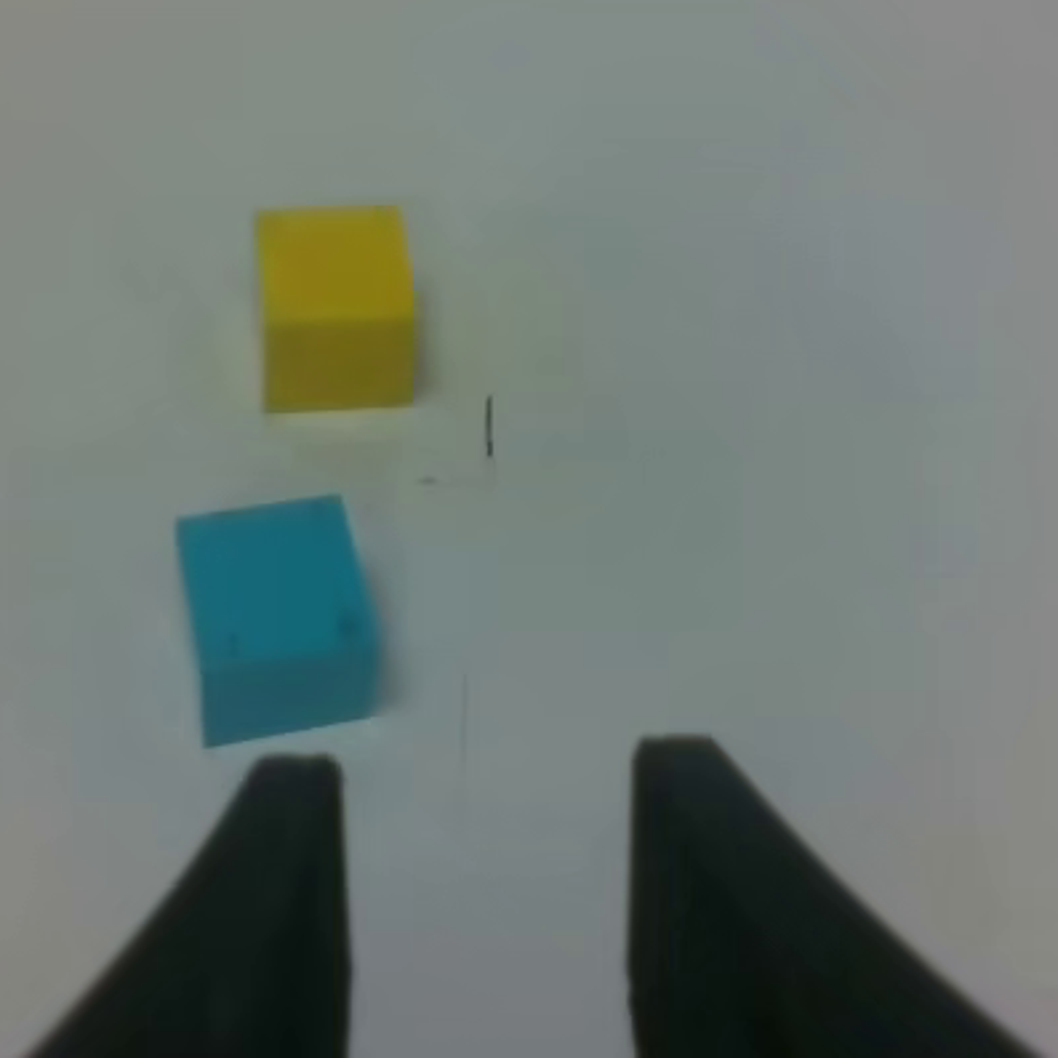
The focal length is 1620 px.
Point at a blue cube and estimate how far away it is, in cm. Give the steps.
Pixel: (275, 616)
Endpoints: (266, 504), (298, 730)
Apparent size = sqrt((298 - 266)^2 + (730 - 504)^2) = 228 px
Physical size ≈ 5.3 cm
Distance from the camera = focal length * physical size / apparent size = 1620 * 5.3 / 228 = 37.7 cm
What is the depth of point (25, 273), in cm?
46.8
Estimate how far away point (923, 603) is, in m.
0.425
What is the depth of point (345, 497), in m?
0.430
